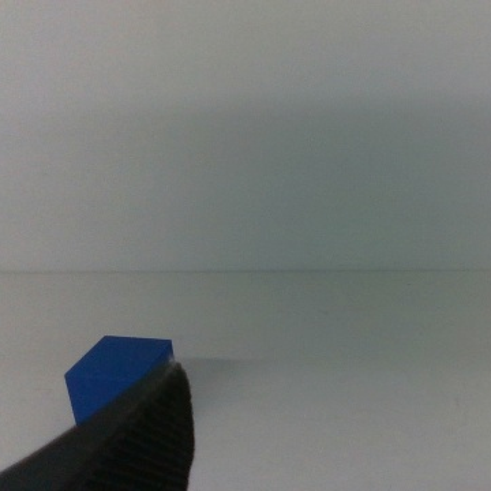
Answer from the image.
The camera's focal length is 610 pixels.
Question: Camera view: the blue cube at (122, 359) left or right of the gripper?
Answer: Left

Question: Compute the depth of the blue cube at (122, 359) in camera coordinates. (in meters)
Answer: Roughly 0.410 m

